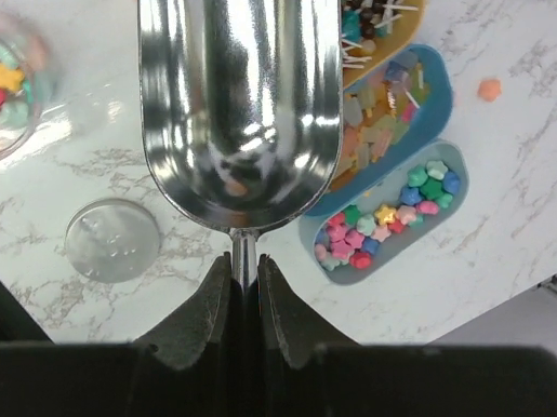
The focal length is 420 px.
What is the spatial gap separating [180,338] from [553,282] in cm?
81.7

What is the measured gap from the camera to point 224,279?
0.12 m

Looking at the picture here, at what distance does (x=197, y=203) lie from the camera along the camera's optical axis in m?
0.12

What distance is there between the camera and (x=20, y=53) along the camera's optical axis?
0.29 metres

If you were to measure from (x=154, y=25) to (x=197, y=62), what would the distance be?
0.02 meters

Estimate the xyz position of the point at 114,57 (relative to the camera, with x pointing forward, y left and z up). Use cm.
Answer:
(32.9, 13.1, 12.0)

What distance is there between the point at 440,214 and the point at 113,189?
349 mm

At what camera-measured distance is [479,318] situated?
0.71 metres

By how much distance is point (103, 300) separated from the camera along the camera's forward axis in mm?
417

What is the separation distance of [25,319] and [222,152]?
15.27 inches

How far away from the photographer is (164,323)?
0.09 metres

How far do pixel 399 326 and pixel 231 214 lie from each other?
1.786 feet

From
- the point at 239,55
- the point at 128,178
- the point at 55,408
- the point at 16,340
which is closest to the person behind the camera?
the point at 55,408

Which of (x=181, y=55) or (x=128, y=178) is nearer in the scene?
(x=181, y=55)

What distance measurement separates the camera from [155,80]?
0.12m

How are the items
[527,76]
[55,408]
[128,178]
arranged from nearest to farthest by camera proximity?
[55,408] → [128,178] → [527,76]

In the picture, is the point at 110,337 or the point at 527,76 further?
the point at 527,76

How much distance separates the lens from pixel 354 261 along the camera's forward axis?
0.48 meters

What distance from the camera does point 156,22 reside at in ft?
0.38

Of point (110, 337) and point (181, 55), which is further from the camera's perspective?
point (110, 337)

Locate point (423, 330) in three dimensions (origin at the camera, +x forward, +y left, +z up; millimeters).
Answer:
(630, -211, -178)

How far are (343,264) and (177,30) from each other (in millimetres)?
403

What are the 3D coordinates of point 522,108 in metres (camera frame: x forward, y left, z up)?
(0.511, -0.286, 0.117)
